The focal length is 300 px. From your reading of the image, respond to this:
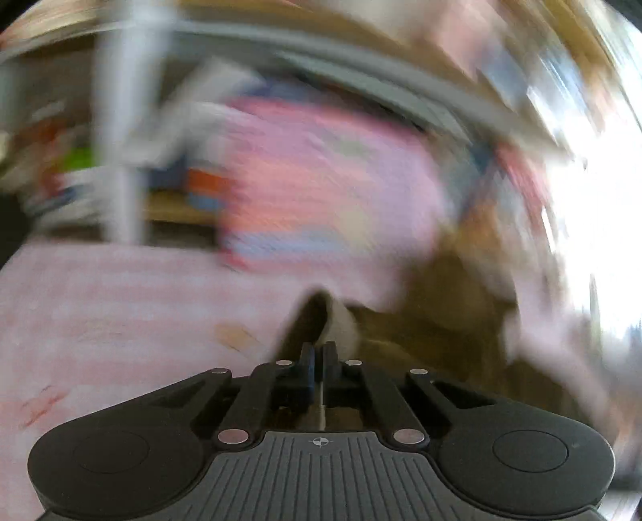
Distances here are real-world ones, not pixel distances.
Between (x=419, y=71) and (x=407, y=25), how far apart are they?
5.32 inches

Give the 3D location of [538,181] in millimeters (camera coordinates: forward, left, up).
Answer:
(582, -544, 240)

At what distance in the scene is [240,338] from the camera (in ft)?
0.90

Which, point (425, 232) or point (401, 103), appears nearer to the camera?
point (401, 103)

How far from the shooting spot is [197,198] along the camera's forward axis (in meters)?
0.36

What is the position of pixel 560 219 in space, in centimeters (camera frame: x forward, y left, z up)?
(58.5, -61.9, 14.9)

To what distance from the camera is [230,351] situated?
25.9cm

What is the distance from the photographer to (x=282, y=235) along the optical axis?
1.218 feet

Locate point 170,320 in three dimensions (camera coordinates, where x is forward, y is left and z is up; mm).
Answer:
(267, 149, -43)

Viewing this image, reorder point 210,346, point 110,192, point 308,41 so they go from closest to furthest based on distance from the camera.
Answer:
point 210,346
point 110,192
point 308,41

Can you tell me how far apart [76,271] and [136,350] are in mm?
160

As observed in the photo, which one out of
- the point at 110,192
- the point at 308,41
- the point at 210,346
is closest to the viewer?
the point at 210,346

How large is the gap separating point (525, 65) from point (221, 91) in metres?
0.48

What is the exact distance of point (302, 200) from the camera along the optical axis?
0.37 metres

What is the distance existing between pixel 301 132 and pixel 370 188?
127 mm

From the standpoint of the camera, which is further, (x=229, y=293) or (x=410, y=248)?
(x=410, y=248)

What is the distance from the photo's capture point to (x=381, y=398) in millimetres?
77

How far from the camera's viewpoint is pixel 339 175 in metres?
0.39

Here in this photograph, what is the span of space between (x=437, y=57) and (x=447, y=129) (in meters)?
0.19

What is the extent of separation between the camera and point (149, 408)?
0.210ft

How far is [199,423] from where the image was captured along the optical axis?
2.55 inches

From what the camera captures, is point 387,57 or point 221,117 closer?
point 221,117

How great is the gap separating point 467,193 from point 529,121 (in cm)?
20.8
